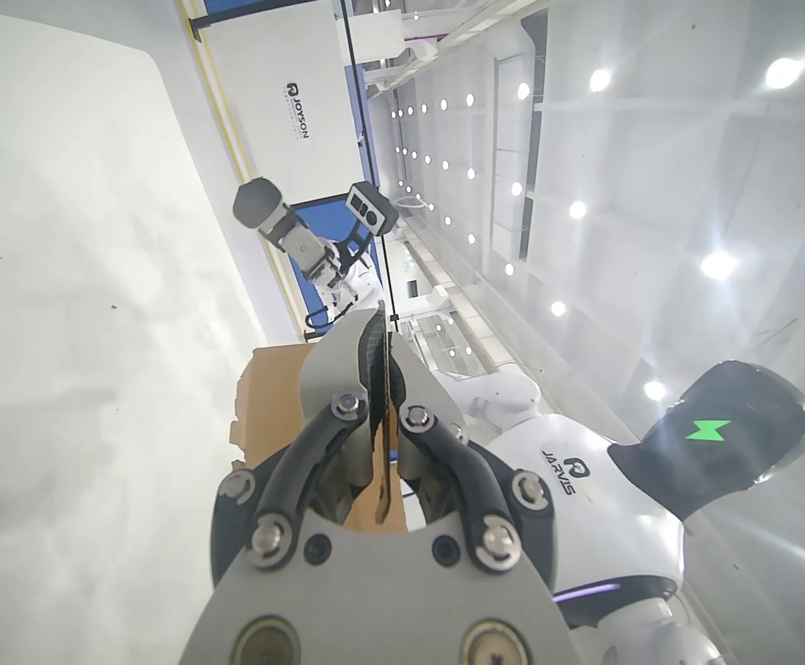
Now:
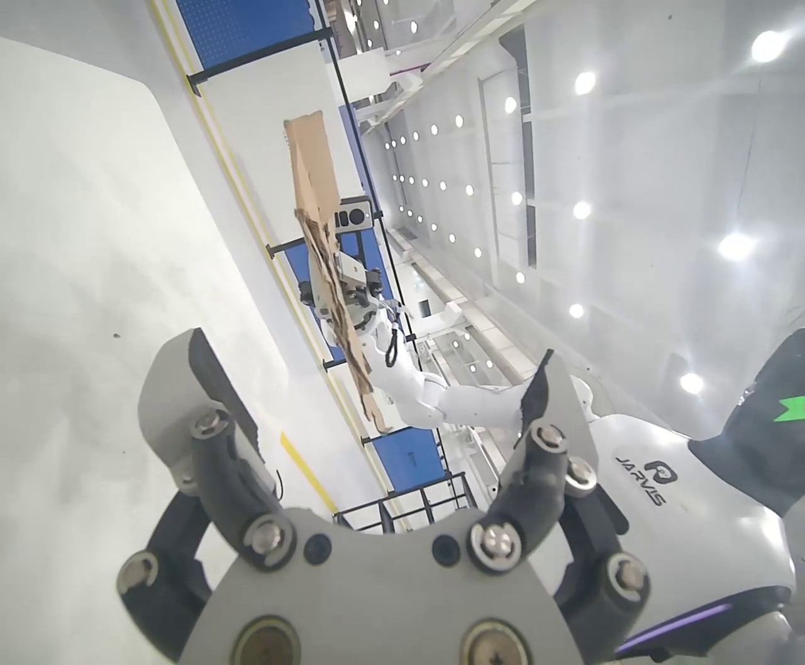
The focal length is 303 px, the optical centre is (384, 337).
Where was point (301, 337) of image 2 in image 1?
[285, 304]
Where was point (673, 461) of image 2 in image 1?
[590, 460]
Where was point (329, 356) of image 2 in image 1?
[311, 328]
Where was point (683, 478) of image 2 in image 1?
[594, 475]
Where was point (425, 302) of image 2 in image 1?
[413, 282]
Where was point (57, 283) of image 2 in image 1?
[59, 258]
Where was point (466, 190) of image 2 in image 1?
[468, 173]
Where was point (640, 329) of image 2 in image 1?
[614, 333]
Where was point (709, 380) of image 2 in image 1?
[672, 390]
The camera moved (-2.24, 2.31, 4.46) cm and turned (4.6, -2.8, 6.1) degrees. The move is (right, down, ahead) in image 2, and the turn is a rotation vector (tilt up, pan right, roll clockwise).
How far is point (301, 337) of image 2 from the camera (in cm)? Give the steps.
Same point in image 1: (285, 304)
Lens distortion: small
Corrected for the turn = (285, 304) rotated by (-4.6, 2.8, -6.1) degrees = (300, 338)
Parallax in x = 300 - 301 = -1 px, too small to triangulate
Depth ≈ 332.5 cm
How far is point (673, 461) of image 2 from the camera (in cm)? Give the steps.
Same point in image 1: (590, 460)
Lens distortion: too large to triangulate
Depth ≈ 35.8 cm
